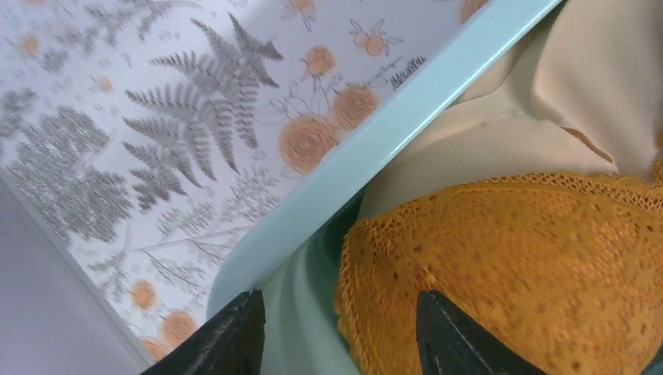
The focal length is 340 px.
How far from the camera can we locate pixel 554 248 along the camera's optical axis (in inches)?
4.35

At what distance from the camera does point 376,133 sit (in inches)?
3.73

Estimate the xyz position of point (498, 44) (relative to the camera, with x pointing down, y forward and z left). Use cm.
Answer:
(-3.9, 9.2, -4.5)

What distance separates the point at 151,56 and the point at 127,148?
7.0 cm

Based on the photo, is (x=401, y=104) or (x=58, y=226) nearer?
(x=401, y=104)

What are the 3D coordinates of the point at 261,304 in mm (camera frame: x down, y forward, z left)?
(33, 95, 20)

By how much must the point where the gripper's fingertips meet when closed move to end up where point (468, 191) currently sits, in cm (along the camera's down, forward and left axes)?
(-3.3, 2.6, -4.7)

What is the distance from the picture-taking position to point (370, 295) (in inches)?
4.79

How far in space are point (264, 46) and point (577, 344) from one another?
0.23 m

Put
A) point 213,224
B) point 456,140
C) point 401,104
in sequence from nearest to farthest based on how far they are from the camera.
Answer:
point 401,104 < point 456,140 < point 213,224

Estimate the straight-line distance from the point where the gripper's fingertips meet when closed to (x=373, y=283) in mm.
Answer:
30

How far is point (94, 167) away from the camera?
255 millimetres

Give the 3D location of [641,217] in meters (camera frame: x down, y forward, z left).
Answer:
(0.011, 0.116, -0.107)

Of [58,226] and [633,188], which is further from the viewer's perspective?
[58,226]

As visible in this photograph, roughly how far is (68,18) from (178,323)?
241 mm

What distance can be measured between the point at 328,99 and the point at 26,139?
237 mm

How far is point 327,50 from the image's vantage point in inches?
9.00

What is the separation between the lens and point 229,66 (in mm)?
237

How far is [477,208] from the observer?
0.388ft

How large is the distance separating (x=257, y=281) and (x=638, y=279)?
0.12 m

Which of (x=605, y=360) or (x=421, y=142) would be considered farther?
(x=421, y=142)

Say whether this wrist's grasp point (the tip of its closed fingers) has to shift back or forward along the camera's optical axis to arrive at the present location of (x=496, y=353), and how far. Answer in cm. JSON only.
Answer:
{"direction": "back", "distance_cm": 3.7}

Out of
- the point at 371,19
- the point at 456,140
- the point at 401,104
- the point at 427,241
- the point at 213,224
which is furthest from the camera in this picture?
the point at 213,224

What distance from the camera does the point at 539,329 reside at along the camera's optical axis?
105mm

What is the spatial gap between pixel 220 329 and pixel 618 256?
12.6 centimetres

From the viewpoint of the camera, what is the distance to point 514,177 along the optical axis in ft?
0.41

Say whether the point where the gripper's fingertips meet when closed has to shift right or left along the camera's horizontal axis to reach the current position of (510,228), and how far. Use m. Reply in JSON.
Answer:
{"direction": "right", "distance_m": 0.058}
